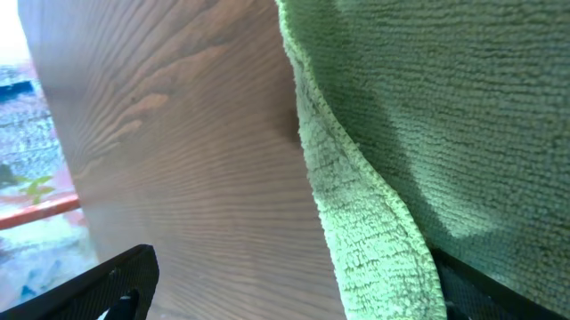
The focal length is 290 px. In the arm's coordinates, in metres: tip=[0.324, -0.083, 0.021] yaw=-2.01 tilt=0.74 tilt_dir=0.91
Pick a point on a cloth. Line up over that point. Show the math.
Cloth: pixel (432, 78)
Spot straight below the gripper: (320, 237)
Offset right in the image ≈ 0.029 m
Offset up in the image ≈ 0.059 m
Image right, in the arm's axes = (cos(yaw), sin(yaw)) = (cos(-2.01), sin(-2.01)) = (-0.425, -0.905)
Image up, in the arm's axes = (-sin(yaw), cos(yaw)) = (0.905, -0.425)
Move = offset right * image right + offset up * image up = 0.029 * (-0.425, -0.905) + 0.059 * (0.905, -0.425) = (0.041, -0.051) m
Goal = tip + move = (0.324, -0.083) + (0.041, -0.051) = (0.365, -0.134) m
Length of the move = sqrt(0.041^2 + (-0.051)^2) = 0.065 m
Already lined up (within 0.02 m)? 0.065 >= 0.02, so no
